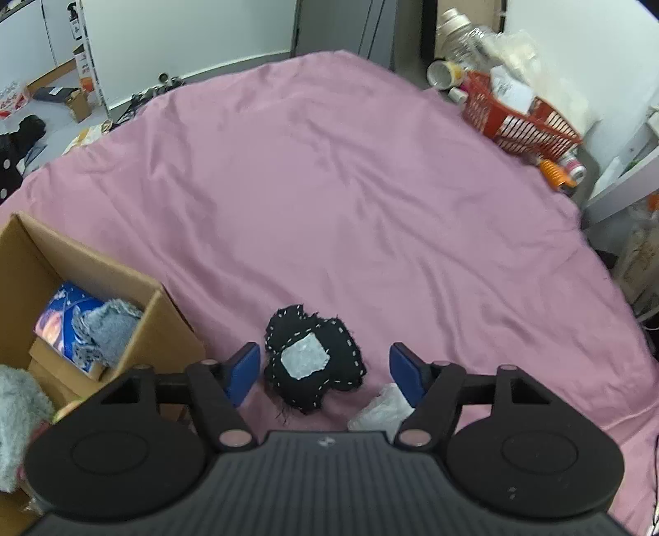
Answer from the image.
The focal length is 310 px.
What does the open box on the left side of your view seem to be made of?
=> It seems to be made of brown cardboard.
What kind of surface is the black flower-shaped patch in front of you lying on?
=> A bed with a pink sheet
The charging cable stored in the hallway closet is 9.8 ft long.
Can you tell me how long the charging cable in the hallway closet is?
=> 9.8 ft
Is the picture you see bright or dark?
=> Bright and evenly lit
Give the 3D distance separating point (206, 23) and point (237, 232). Answer in centimeters. Answer in JSON.
=> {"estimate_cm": 122.0}
Estimate how far point (236, 207) lies from the bedsheet at (350, 198) in the physical scene. Answer in centimeters. Answer in JSON.
=> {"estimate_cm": 9.8}
What's the camera's distance to point (475, 230) (centimeters)? Answer in JSON.
=> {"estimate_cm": 26.3}
